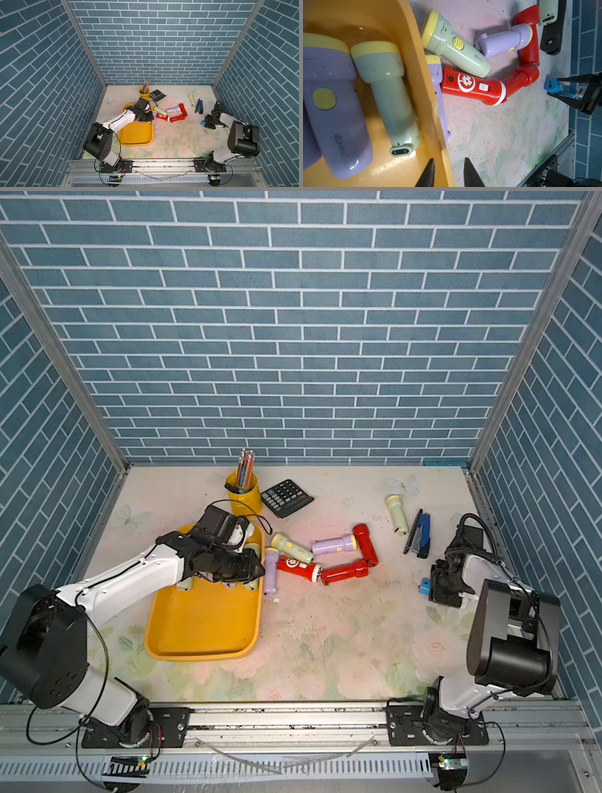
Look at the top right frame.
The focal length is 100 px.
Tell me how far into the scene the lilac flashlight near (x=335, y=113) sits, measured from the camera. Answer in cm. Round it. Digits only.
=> 9
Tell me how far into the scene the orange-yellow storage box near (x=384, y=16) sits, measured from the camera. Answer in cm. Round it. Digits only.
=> 11
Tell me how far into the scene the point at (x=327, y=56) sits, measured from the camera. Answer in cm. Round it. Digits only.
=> 9
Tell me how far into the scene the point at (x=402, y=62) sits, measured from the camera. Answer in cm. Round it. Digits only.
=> 12
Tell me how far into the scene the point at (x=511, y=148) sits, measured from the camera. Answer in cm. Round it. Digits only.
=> 29
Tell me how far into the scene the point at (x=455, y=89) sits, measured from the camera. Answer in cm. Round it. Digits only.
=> 16
